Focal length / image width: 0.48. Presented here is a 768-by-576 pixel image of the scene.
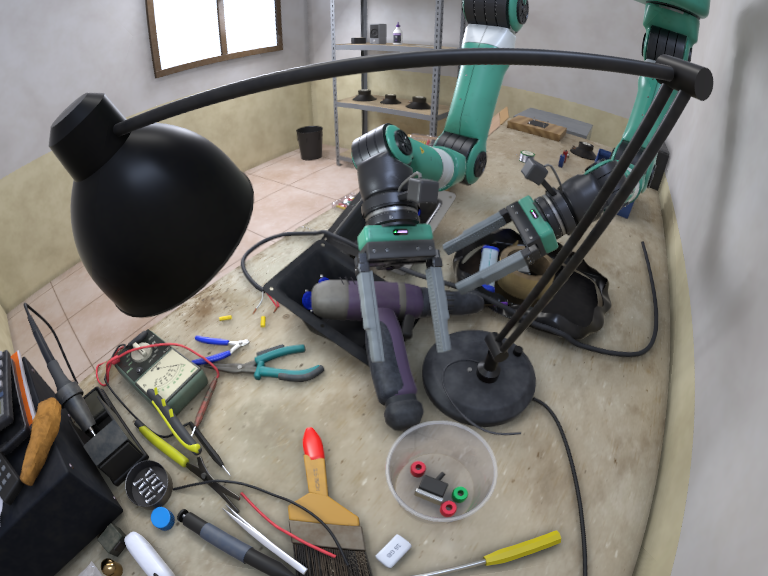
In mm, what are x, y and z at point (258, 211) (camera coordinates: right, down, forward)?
(-857, -522, 2406)

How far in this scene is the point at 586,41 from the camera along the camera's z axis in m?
1.741

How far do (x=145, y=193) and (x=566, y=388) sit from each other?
56.1 centimetres

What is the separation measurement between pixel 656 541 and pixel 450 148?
2.138 feet

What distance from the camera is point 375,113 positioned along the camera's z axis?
9.786 feet

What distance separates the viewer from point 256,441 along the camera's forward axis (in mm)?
432

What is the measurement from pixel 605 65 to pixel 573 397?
45.7 cm

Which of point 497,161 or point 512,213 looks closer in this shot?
point 512,213

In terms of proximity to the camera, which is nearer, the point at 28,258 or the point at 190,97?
the point at 190,97

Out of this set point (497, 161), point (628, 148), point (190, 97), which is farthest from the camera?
point (497, 161)

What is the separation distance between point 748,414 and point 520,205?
1.289 feet

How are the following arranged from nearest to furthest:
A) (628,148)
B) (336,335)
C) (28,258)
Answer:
(628,148)
(336,335)
(28,258)

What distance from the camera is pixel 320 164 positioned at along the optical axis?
120.45 inches

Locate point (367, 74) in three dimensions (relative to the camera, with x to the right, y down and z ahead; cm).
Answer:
(-14.0, -180.9, 279.6)

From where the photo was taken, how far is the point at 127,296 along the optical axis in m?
0.244

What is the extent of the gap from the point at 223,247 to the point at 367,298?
0.174 meters

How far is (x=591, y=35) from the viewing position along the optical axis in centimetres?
169.8

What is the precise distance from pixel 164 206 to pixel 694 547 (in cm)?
54.3

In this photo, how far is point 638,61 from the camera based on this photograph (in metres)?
0.154

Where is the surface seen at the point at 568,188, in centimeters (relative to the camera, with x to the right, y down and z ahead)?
(24.1, -13.0, 43.4)

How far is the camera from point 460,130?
1.949 feet

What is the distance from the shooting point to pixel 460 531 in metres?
0.347
